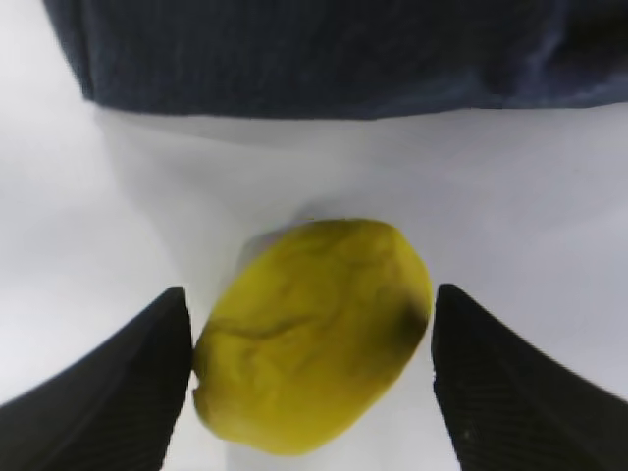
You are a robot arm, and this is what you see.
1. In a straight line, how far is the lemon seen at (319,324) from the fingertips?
1.0cm.
